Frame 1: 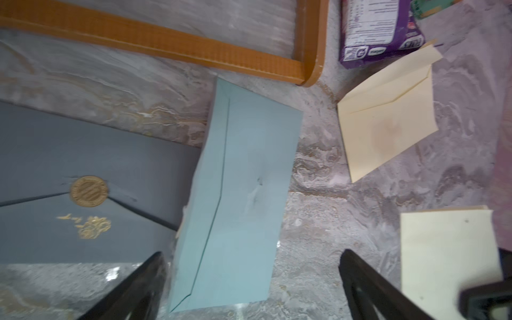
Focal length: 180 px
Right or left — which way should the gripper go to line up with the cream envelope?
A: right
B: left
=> A
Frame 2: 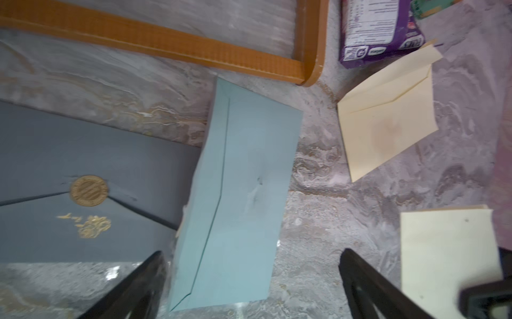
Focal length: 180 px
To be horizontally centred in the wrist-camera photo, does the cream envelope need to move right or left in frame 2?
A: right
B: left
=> B
